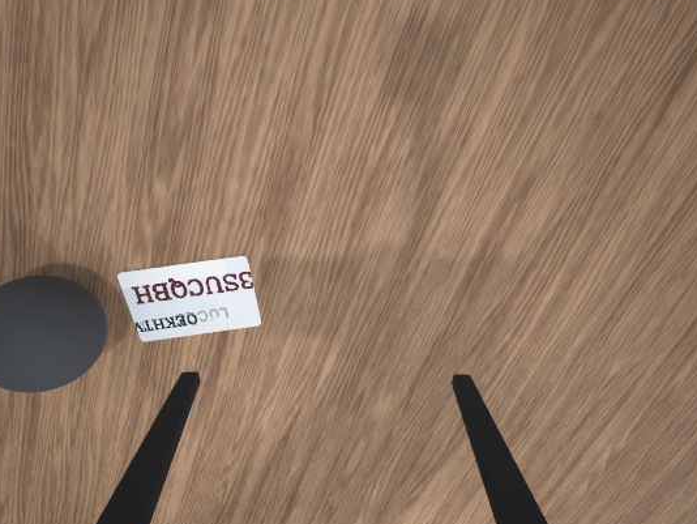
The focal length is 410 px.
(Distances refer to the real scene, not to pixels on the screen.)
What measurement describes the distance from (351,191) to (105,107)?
0.149 metres

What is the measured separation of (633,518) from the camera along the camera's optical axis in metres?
0.419

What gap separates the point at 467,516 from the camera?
1.290 feet

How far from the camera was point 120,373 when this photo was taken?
0.293 metres

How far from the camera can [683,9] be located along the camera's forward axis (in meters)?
0.241

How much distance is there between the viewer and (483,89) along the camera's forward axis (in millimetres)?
246

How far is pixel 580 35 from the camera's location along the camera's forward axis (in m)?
0.241

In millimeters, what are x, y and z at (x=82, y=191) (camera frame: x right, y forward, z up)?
(-160, 243, 42)

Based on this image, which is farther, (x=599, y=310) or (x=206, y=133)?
(x=599, y=310)

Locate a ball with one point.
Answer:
[35,333]

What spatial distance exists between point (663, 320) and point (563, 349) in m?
0.081

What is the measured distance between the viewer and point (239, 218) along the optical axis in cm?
26.0

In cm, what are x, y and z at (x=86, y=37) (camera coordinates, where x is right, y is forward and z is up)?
(-13.8, 21.4, 11.8)

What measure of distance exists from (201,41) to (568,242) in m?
0.265

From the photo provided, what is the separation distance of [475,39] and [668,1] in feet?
0.366

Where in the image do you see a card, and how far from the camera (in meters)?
(191,298), 0.276 meters

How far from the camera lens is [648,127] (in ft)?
0.871
